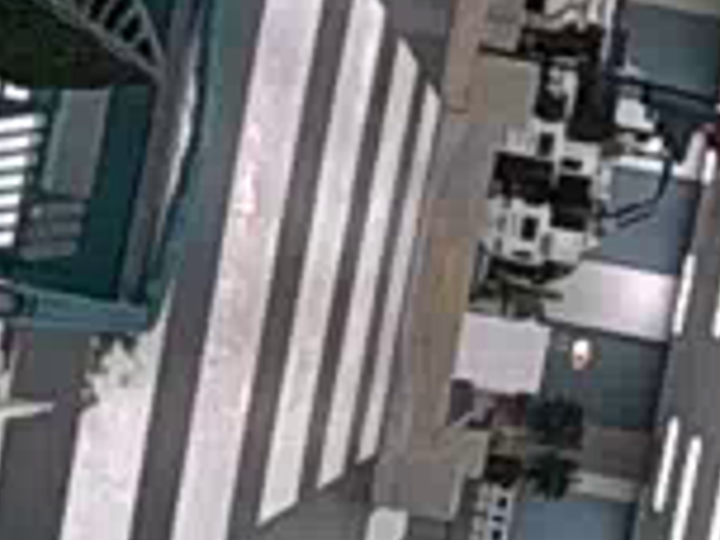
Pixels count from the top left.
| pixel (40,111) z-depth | 52.3 cm |
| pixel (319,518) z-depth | 524.7 cm |
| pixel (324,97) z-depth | 404.3 cm |
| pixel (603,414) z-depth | 1456.1 cm |
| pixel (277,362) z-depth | 403.6 cm |
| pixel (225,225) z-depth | 327.0 cm |
